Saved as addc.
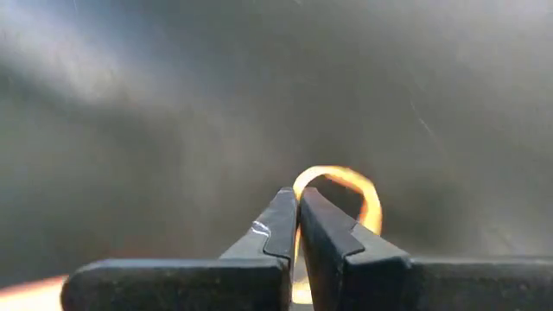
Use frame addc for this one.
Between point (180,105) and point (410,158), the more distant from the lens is point (180,105).
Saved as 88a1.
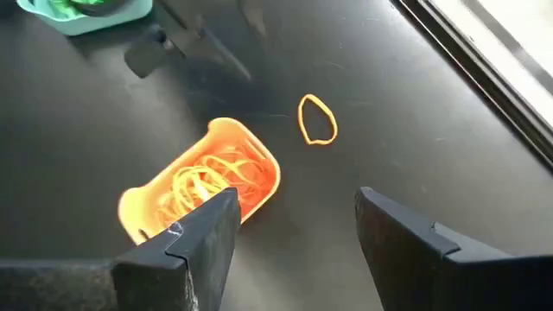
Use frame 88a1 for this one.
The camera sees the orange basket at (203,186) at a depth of 32 centimeters.
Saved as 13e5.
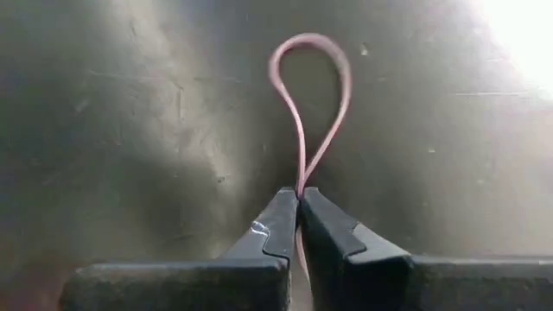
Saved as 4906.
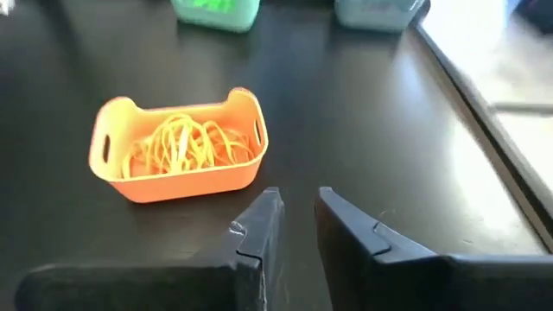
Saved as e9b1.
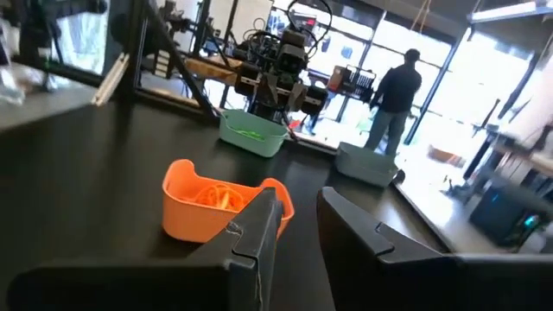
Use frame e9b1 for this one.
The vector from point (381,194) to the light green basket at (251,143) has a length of 33 centimeters.
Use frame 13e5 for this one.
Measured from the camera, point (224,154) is 13 centimeters away.
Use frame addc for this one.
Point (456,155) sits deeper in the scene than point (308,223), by 6 centimeters.
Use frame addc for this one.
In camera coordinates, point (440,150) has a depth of 14 centimeters.
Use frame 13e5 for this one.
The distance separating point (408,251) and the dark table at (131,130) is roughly 14 centimeters.
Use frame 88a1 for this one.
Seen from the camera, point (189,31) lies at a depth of 27 centimeters.
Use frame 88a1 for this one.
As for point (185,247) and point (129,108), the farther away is point (129,108).
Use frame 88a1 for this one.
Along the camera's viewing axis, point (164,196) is 33 centimeters out.
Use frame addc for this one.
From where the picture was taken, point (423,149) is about 14 centimeters away.
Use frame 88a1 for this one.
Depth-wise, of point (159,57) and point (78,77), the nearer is point (159,57).
